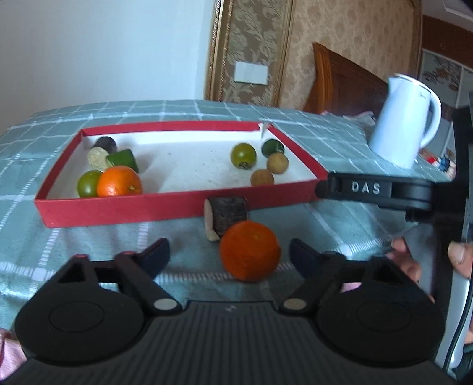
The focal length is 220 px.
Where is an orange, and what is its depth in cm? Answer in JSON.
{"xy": [250, 249], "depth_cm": 13.8}
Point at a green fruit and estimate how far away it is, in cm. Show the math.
Pixel: (244, 154)
Edge pixels: (230, 156), (256, 156)
Size in pixels = 256 − 230 = 26 px
Actual size ≈ 3.3 cm
Depth = focal length × actual size / size in pixels = 220 × 3.3 / 26 = 27.9 cm
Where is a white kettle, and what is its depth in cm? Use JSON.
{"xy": [398, 138], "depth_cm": 42.0}
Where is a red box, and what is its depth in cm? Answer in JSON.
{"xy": [210, 139], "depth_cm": 35.6}
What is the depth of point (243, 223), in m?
0.152
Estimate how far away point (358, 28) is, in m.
1.073
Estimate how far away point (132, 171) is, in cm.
18.2
